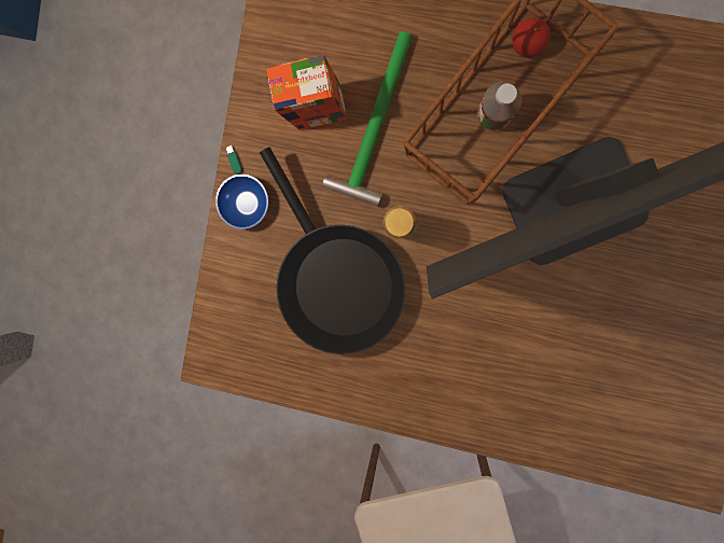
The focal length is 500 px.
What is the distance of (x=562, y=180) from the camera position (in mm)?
890

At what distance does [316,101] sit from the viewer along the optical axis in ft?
2.596

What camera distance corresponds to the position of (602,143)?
87.7 centimetres

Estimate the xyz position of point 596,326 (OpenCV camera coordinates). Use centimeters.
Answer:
(42.9, 10.2, 91.3)

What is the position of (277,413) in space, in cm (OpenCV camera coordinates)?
(-33.3, 55.8, 197.1)

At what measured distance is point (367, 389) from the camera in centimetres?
97.4

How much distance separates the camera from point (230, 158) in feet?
3.155

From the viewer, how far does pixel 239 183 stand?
3.152 ft

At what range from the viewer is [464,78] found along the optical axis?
35.38 inches

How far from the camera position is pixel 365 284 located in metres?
0.954

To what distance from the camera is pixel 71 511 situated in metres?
2.115

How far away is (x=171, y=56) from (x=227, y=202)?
125.2 cm

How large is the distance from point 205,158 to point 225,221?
1.088m

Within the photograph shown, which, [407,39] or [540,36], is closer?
[540,36]

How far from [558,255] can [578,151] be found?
0.616 feet

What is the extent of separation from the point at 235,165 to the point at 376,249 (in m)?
0.315

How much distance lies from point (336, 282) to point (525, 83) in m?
0.500

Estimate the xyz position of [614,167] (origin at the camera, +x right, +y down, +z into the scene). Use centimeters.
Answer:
(44.6, -18.3, 87.8)

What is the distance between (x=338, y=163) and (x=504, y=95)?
1.066ft
